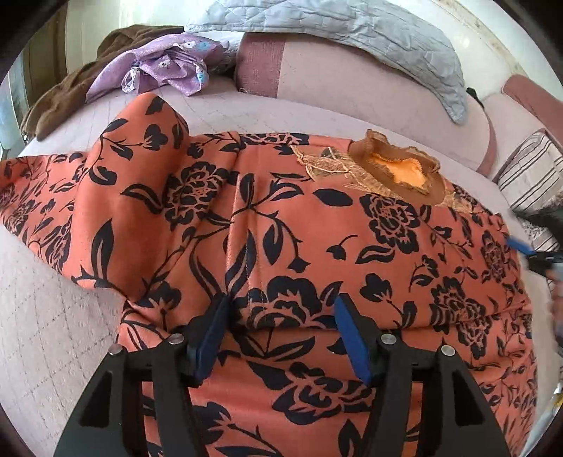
From where the camera is, is point 211,96 the more distant one compared to point 200,365? (Y/N)
Y
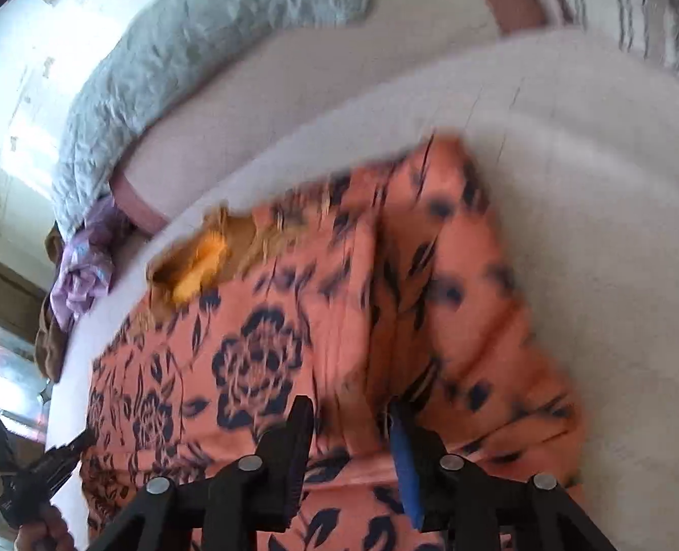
From where the camera is, is point 511,463 the more distant one compared to point 297,136? (Y/N)
N
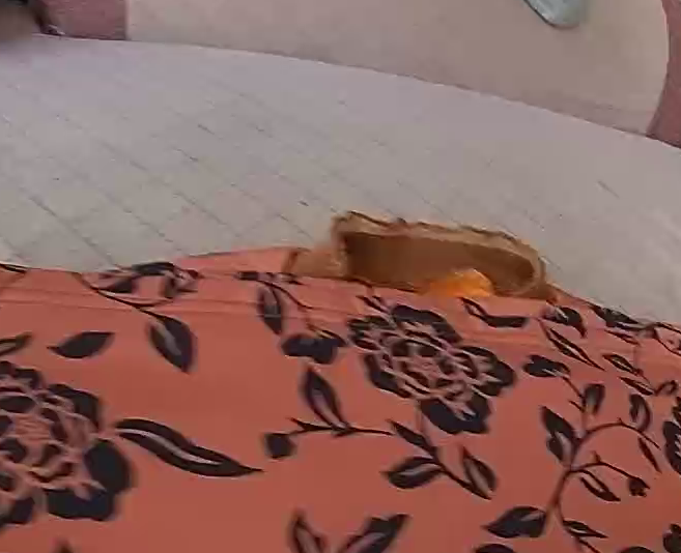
From where the camera is, is point 403,427 the more distant one compared to point 428,67? (Y/N)
N
